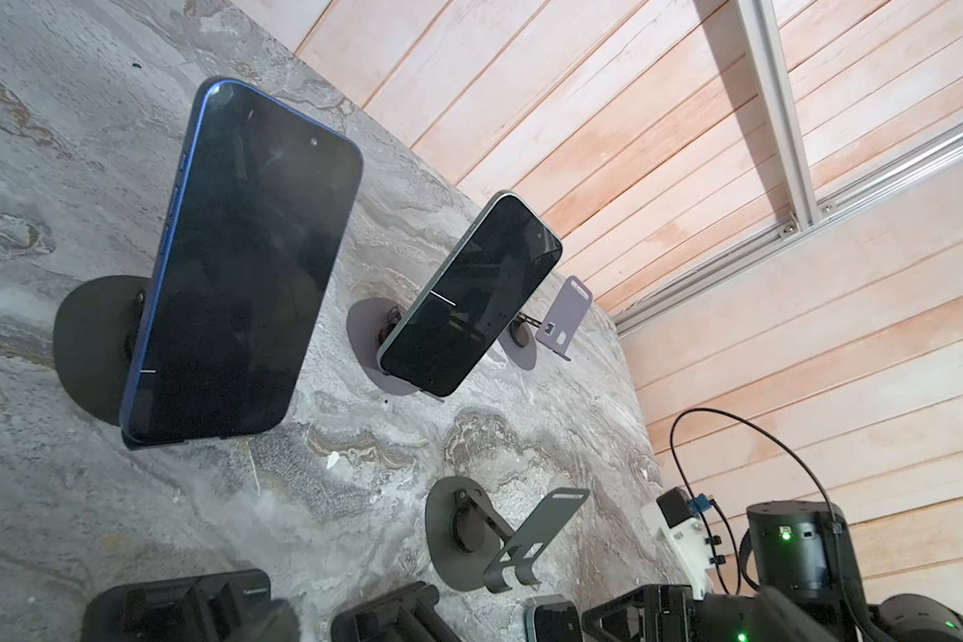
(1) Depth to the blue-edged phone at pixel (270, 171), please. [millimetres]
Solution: ~184 millimetres.
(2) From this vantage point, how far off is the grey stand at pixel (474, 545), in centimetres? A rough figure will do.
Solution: ~35 centimetres.
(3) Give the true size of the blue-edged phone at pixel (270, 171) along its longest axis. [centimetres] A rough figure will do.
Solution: ~14 centimetres.
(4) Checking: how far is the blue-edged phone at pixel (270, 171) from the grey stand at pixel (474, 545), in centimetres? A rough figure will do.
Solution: ~27 centimetres.
